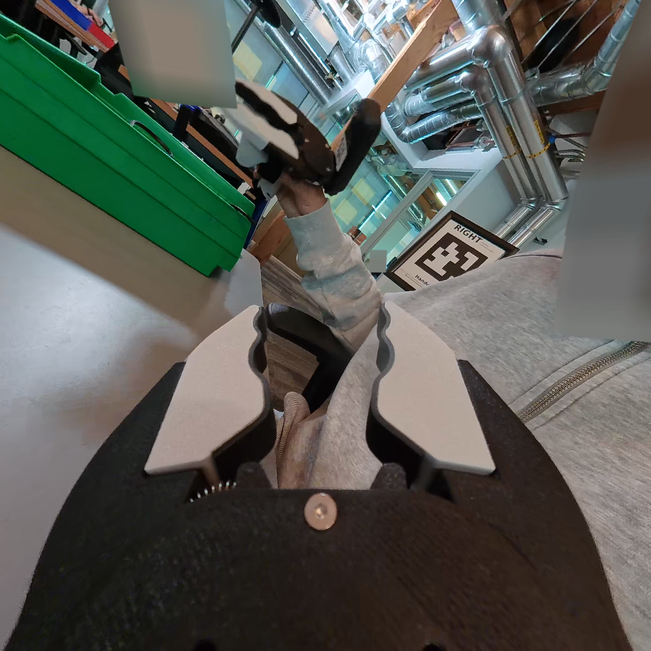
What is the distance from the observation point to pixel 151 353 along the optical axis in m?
0.21

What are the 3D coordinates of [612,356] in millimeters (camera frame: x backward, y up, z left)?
(-194, -22, -204)

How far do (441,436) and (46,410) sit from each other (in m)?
0.18

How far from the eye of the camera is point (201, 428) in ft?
0.23

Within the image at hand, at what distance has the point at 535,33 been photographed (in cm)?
240.6

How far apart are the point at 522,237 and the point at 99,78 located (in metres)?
3.20

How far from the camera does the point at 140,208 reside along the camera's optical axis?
0.33m

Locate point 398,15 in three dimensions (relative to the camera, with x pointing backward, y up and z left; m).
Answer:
(-2.293, 2.606, -0.610)

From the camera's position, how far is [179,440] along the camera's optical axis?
66 millimetres

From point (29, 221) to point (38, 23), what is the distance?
4.18m

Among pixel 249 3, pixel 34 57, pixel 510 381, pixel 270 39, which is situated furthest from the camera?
pixel 270 39

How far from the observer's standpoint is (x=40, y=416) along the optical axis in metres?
0.14

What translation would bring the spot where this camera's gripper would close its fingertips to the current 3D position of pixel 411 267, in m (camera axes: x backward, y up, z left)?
(-0.731, 0.178, -0.278)

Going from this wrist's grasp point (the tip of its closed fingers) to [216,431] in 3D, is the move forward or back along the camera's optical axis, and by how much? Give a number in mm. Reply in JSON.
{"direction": "back", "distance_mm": 76}

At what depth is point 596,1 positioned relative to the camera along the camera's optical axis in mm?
1929

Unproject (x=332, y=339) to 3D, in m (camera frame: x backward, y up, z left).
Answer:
(-0.495, -0.025, -0.013)

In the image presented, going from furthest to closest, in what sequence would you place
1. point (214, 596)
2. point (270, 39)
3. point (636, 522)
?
point (270, 39)
point (636, 522)
point (214, 596)

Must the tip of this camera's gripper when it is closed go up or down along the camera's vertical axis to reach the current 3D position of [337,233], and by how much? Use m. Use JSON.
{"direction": "up", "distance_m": 0.134}

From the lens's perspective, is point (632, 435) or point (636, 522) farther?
point (632, 435)

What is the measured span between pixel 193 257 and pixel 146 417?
343 millimetres

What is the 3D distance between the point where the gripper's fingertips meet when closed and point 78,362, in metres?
0.16

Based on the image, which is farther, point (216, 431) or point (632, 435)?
point (632, 435)

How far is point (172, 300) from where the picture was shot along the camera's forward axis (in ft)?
0.94

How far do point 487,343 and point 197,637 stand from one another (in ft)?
0.87

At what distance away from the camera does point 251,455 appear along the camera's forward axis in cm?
7.1

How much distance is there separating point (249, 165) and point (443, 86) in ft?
9.90

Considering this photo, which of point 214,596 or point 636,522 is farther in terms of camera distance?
point 636,522
